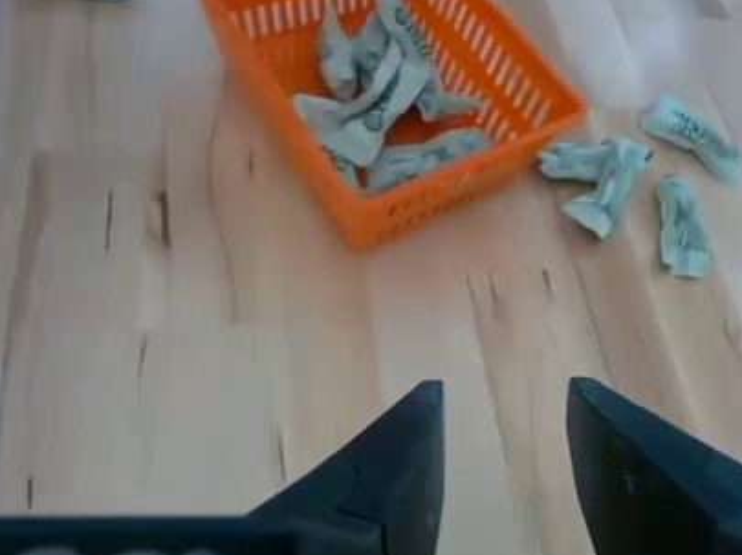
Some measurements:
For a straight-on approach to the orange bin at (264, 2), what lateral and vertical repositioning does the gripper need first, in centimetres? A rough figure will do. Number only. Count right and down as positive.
(-10, -9)

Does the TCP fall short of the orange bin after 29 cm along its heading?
Nope

